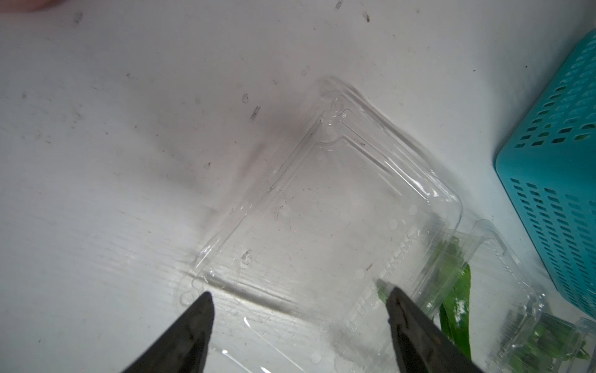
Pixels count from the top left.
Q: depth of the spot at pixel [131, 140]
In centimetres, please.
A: 12.1 centimetres.
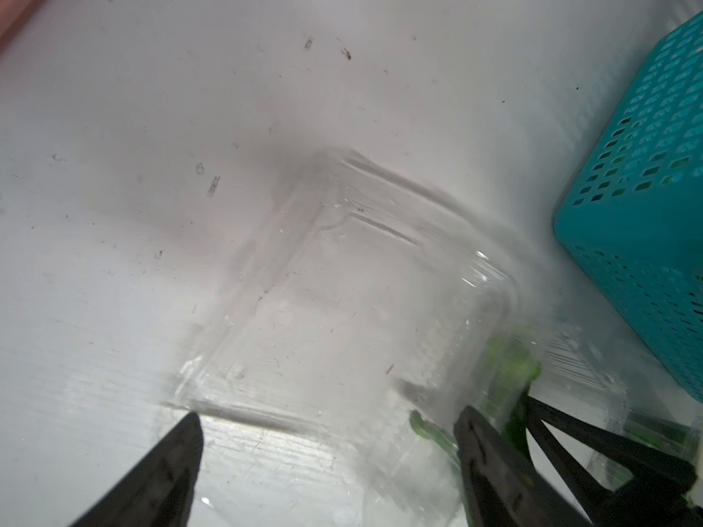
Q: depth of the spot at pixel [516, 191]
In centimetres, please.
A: 23.4 centimetres.
